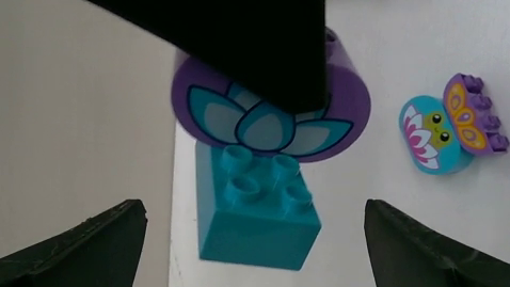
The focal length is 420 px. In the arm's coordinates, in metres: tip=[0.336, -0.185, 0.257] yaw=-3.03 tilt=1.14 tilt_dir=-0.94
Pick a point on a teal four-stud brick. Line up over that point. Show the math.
Teal four-stud brick: at (258, 219)
Spot straight below the gripper: (496, 187)
Error right in the image ≈ 0.029 m (as if seen from straight overhead; perspective puts the point's pixel left of the landing spot)
Error up in the image ≈ 0.001 m
Image right, in the arm's axes = (cos(yaw), sin(yaw)) = (cos(-3.03), sin(-3.03)) = (-0.994, -0.111)
Image up, in the arm's axes = (-sin(yaw), cos(yaw)) = (0.111, -0.994)
Move = error right × image right + error up × image up = 0.029 × (-0.994, -0.111) + 0.001 × (0.111, -0.994) = (-0.029, -0.004) m
Goal = tip + move = (0.336, -0.185) + (-0.029, -0.004) = (0.307, -0.189) m
Distance to move = √((-0.029)² + (-0.004)²) = 0.029 m
Already lined up (within 0.02 m)? 0.029 ≥ 0.02, so no
